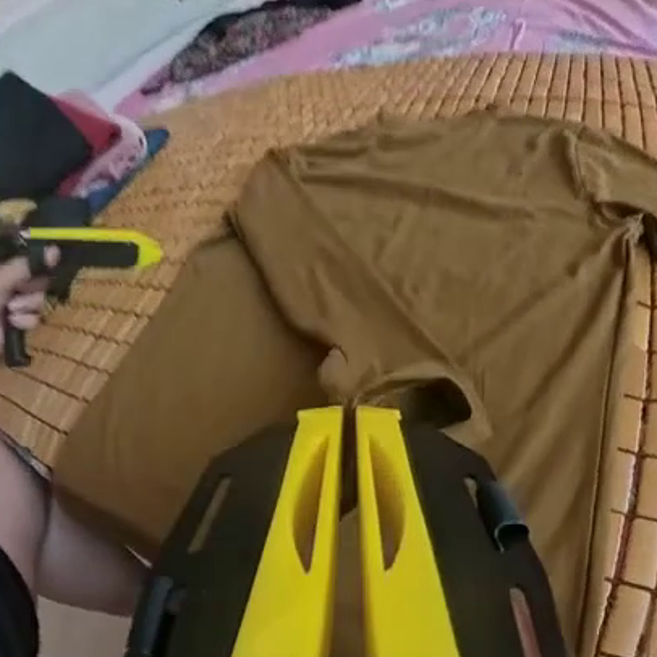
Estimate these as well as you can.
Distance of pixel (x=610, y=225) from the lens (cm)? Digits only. 37.8
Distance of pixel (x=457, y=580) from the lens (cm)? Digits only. 6.5
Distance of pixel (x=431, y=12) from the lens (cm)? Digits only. 105.2
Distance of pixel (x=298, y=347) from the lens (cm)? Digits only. 40.8
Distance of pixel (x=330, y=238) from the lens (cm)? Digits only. 49.7
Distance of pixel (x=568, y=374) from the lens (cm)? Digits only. 30.3
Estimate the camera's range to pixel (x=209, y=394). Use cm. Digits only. 40.8
